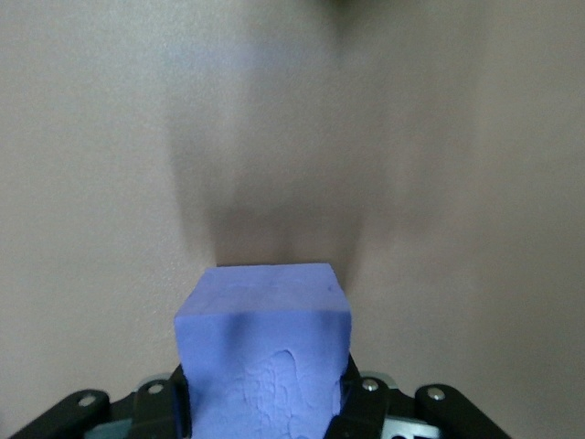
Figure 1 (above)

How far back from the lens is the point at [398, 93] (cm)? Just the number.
16.9
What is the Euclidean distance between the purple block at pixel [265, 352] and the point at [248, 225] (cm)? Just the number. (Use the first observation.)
7.9
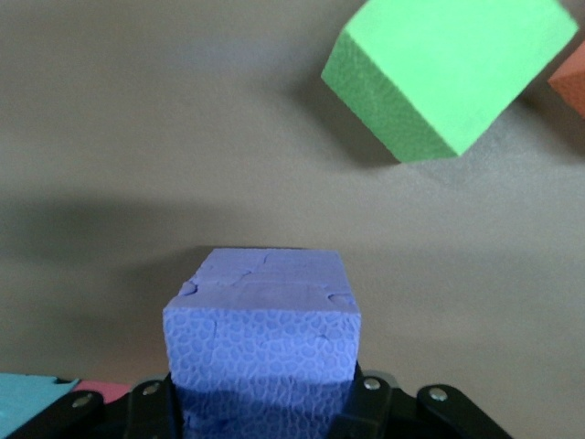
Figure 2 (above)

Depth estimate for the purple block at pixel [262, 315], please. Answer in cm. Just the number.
10.1
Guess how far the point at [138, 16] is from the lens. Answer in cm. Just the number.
17.1
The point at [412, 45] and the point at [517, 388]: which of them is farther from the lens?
point at [517, 388]
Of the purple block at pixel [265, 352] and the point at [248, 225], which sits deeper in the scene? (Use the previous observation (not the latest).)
point at [248, 225]
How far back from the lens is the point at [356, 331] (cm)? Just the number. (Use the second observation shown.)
10.2
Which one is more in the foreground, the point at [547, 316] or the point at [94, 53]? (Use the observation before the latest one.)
point at [94, 53]
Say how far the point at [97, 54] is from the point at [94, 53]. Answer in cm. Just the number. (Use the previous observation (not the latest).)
0.1
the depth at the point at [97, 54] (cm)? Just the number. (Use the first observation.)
15.3
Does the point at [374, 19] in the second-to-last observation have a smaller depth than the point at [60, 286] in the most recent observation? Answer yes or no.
yes
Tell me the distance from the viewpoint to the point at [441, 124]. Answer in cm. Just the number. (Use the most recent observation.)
12.2
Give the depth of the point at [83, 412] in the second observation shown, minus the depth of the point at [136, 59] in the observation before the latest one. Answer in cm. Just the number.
-5.5
